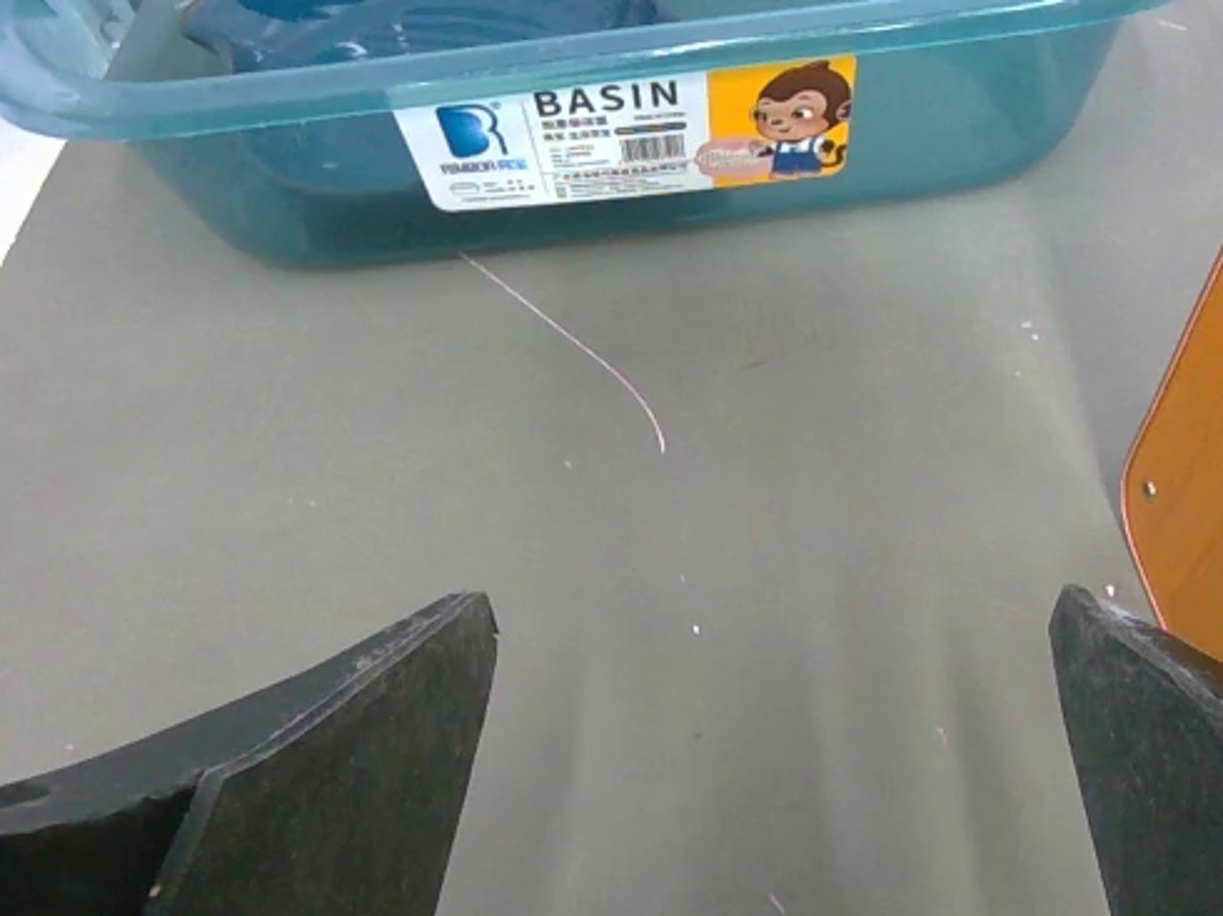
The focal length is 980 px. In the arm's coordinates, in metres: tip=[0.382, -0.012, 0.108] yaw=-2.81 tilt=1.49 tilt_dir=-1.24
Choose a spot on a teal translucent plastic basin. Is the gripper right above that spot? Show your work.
Teal translucent plastic basin: pixel (577, 41)
Spot straight below the gripper: (792, 804)
Offset right in the image ~ -0.048 m
Offset up in the image ~ 0.159 m
Image right, in the arm's axes = (cos(yaw), sin(yaw)) = (cos(-2.81), sin(-2.81)) = (-0.946, -0.326)
Image up, in the arm's axes = (-sin(yaw), cos(yaw)) = (0.326, -0.946)
Move = offset right * image right + offset up * image up = -0.048 * (-0.946, -0.326) + 0.159 * (0.326, -0.946) = (0.097, -0.135) m
New position = tip + move = (0.382, -0.012) + (0.097, -0.135) = (0.479, -0.147) m
Length of the move = sqrt(0.097**2 + (-0.135)**2) = 0.166 m
Lined up (within 0.02 m)? 0.166 >= 0.02, so no
